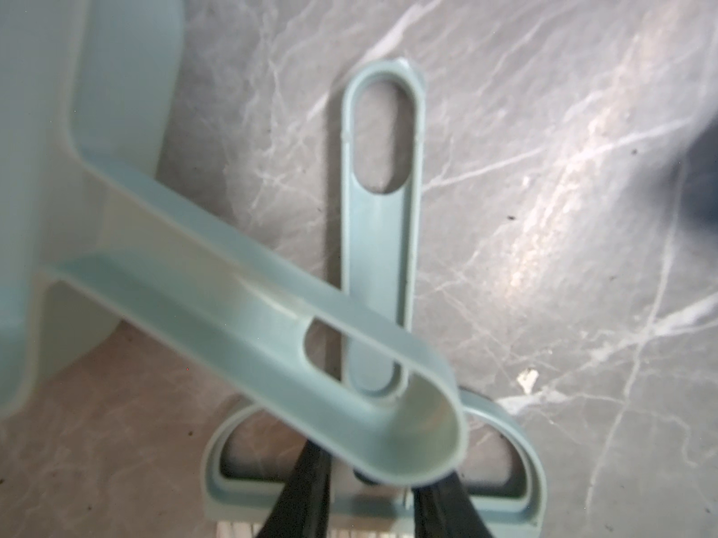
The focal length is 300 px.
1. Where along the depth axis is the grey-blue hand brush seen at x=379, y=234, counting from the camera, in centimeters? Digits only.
7.7
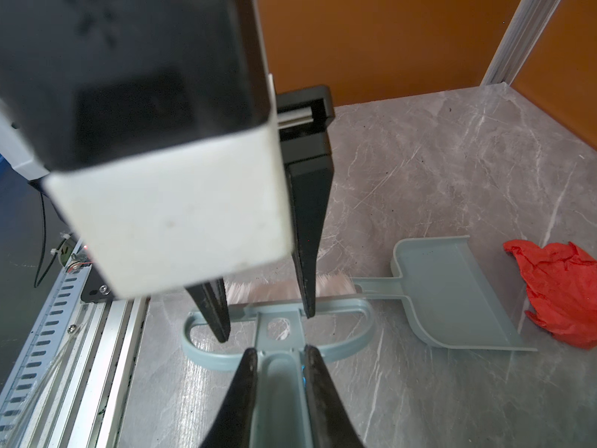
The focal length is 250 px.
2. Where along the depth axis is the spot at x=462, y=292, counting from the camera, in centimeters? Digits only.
31.4
